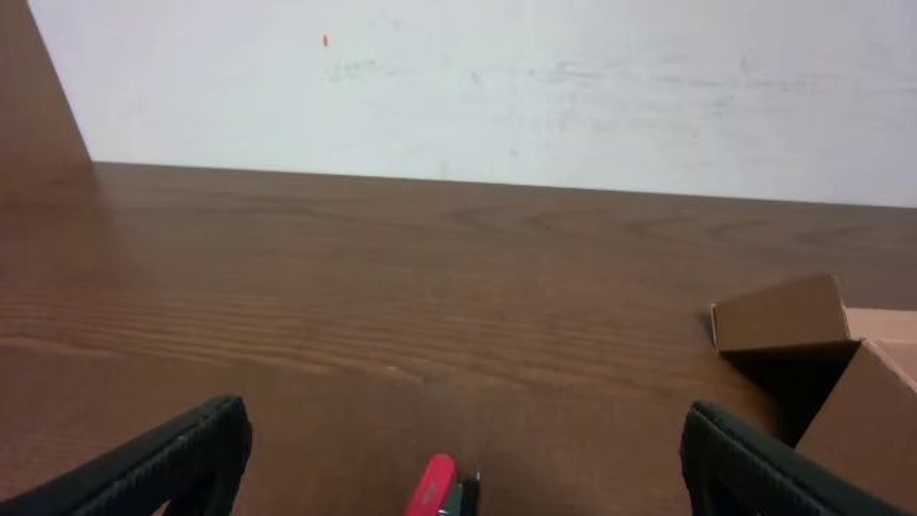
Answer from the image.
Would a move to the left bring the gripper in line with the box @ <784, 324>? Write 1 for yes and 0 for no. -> 0
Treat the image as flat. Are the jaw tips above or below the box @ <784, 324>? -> below
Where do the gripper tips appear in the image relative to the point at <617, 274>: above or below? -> below
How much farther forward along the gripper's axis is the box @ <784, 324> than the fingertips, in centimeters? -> 17.0 centimeters
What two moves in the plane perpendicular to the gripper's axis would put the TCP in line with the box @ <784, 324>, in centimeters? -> right 20.1 centimeters, then down 9.1 centimeters
